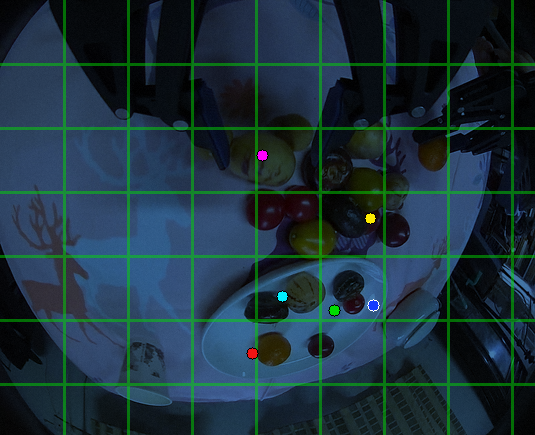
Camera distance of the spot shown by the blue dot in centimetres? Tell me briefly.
The spot shown by the blue dot sits about 25.9 centimetres away.
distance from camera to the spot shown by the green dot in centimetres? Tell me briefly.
It's 26.4 centimetres away.
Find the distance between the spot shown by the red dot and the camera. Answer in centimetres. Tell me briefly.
I'd say 25.4 centimetres.
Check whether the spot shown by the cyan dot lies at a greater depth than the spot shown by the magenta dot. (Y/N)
Y.
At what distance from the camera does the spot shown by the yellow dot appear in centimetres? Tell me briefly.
That's 18.6 centimetres.
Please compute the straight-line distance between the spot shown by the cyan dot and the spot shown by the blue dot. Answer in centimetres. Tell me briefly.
Somewhere around 15.5 centimetres.
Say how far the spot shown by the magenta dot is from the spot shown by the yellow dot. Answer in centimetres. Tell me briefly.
About 13.1 centimetres.
